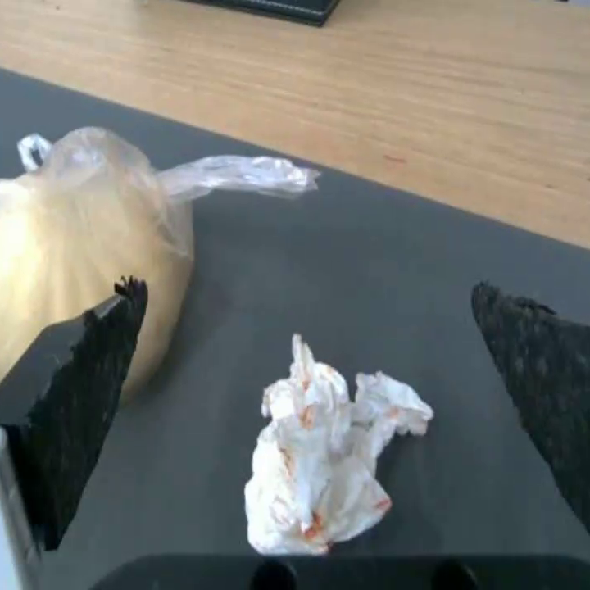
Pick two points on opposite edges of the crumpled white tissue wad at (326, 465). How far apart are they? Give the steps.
Physical size ~ 4.1 cm
Edge pixels: (259, 433), (388, 494)
Size in the image = sqrt((388 - 259)**2 + (494 - 433)**2) = 143 px
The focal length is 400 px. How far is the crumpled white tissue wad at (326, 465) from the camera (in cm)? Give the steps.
Depth = focal length * physical size / size in the image = 400 * 4.1 / 143 = 11.5 cm
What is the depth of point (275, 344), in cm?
17.0
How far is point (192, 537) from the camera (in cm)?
13.2
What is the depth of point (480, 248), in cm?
19.6
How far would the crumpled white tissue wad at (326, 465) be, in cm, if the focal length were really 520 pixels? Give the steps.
Depth = focal length * physical size / size in the image = 520 * 4.1 / 143 = 14.9 cm
